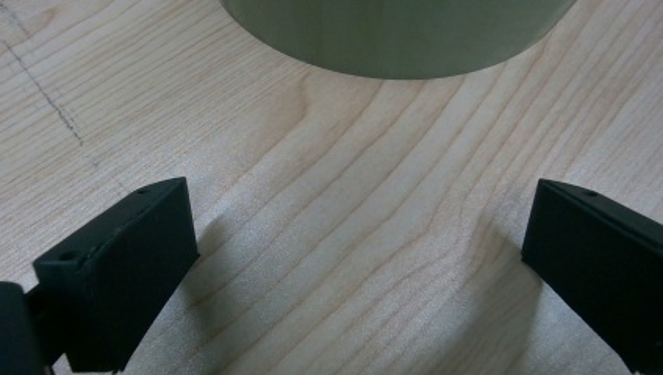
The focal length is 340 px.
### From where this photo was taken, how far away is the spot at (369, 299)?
9.1 cm

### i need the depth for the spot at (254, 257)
9.5 cm

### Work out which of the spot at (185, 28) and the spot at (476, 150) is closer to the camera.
the spot at (476, 150)

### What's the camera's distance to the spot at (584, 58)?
12.6 cm

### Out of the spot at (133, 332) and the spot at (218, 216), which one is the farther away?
the spot at (218, 216)

